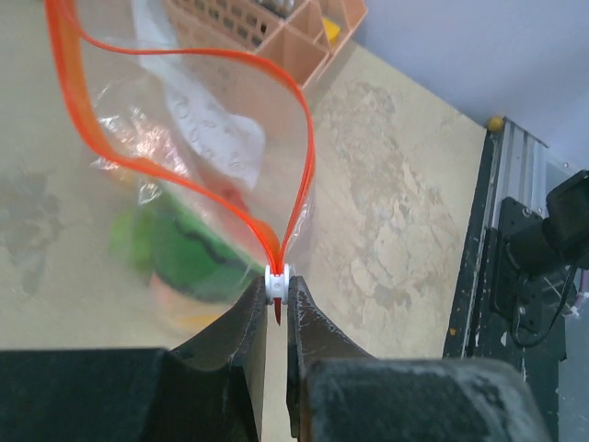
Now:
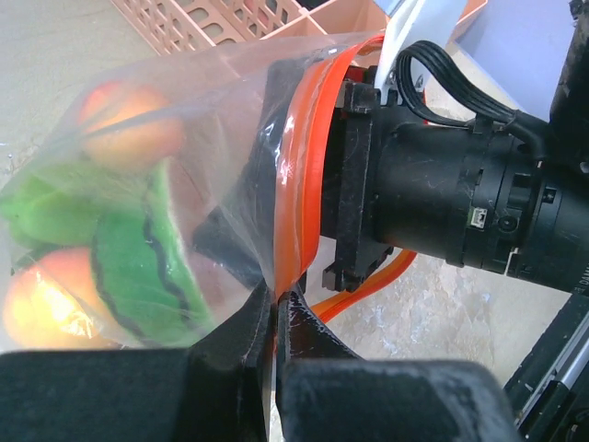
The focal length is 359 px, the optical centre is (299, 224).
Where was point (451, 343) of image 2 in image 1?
[428, 221]
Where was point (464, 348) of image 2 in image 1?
[436, 221]
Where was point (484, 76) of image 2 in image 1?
[378, 60]
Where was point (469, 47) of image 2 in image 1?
[360, 44]
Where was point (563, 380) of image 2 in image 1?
[492, 225]
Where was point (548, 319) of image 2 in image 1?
[472, 195]
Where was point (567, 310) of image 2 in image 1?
[478, 188]
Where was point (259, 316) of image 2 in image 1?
on the gripper
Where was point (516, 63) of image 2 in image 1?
[394, 49]
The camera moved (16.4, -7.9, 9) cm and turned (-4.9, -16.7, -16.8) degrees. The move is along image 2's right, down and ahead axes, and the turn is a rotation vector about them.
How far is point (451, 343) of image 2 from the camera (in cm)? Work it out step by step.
Match in image 1: (428, 221)
Lens distortion: small
Corrected for the turn = (428, 221) rotated by (4.9, 16.7, 16.8) degrees = (562, 248)
Shift in x = 562 − 451 = 111 px
Pixels from centre = 562 − 299 = 263 px
Depth = (focal length × move right − pixels from centre × move ahead) ÷ shift = (359 × 16.4 − 263 × 9) ÷ 111 = (5887.6 − 2367) ÷ 111 = 3520.6 ÷ 111 = 31.7 cm
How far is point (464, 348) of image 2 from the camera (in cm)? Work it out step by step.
Match in image 1: (436, 221)
Lens distortion: small
Corrected for the turn = (436, 221) rotated by (4.9, 16.7, 16.8) degrees = (572, 251)
Shift in x = 572 − 464 = 108 px
Pixels from centre = 572 − 299 = 273 px
Depth = (focal length × move right − pixels from centre × move ahead) ÷ shift = (359 × 16.4 − 273 × 9) ÷ 108 = (5887.6 − 2457) ÷ 108 = 3430.6 ÷ 108 = 31.8 cm
